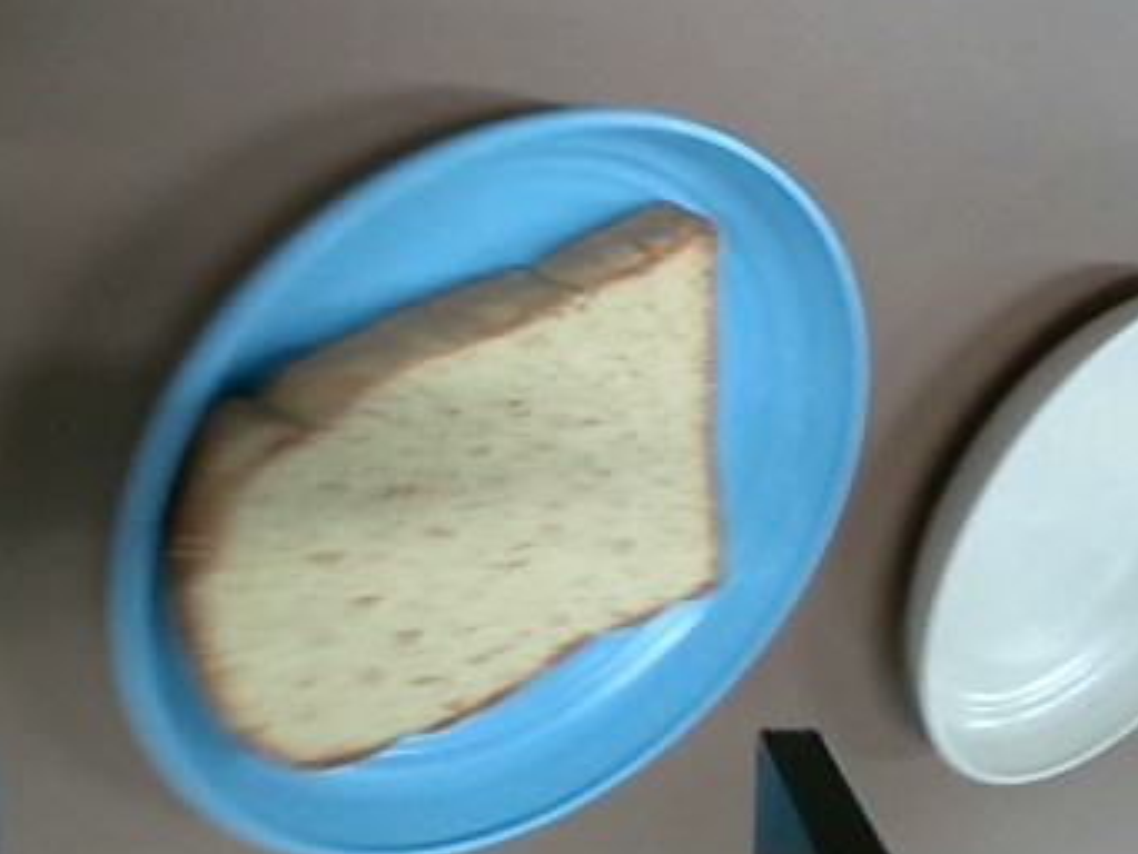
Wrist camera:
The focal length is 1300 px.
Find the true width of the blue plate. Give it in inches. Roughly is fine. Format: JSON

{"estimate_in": 8}

